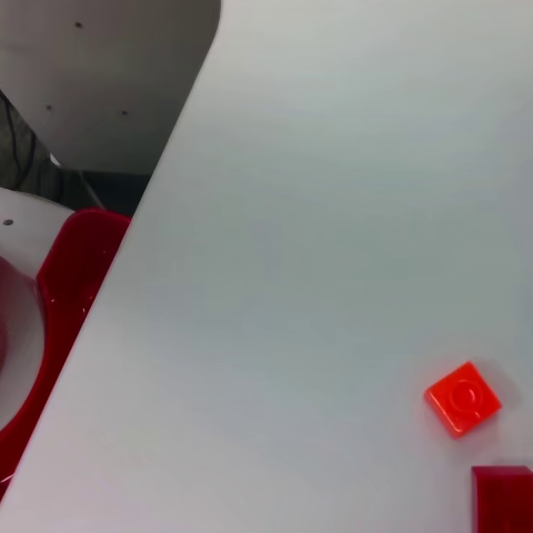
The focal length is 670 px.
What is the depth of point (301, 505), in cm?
18.1
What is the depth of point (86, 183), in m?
1.017
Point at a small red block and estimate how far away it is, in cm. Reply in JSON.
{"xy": [462, 399], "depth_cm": 18.2}
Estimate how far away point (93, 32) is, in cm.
68.9
